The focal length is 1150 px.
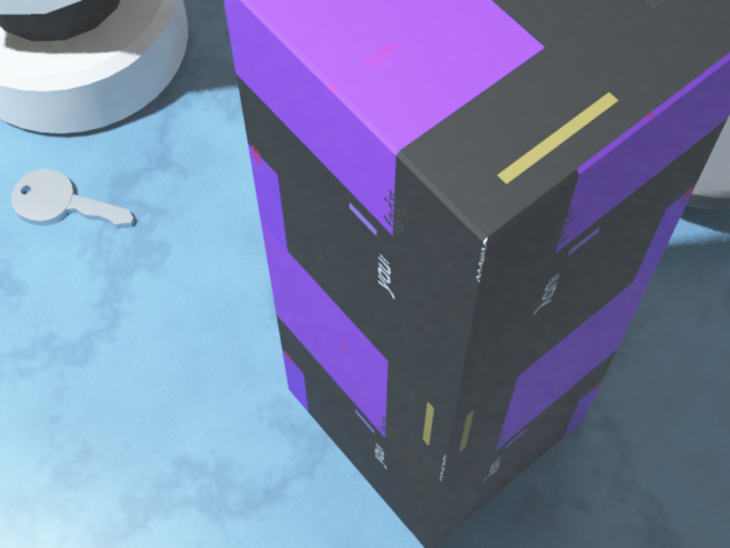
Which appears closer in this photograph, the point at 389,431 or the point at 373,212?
the point at 373,212

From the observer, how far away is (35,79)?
0.417 m

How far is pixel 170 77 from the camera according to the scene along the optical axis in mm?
451

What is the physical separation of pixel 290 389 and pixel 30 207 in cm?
12.2

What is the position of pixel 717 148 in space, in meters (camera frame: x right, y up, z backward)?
(0.134, 0.048, -0.438)

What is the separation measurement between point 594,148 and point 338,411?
0.177 meters

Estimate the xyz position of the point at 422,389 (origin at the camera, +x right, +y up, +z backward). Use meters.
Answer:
(0.013, -0.027, -0.267)

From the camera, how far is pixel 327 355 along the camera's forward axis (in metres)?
0.322

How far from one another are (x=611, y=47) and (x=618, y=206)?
0.034 m

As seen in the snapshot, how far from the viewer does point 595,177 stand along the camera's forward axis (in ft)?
0.663

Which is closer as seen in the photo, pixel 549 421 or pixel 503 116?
pixel 503 116

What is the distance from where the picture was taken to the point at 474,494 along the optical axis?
0.351 m

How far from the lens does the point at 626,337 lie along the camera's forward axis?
406mm

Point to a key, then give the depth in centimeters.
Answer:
(59,201), 42.8 centimeters

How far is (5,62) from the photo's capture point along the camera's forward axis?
0.419 meters

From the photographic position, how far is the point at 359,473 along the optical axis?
38.4 cm

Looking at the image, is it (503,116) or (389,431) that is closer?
(503,116)

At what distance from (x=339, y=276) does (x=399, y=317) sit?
0.024 meters
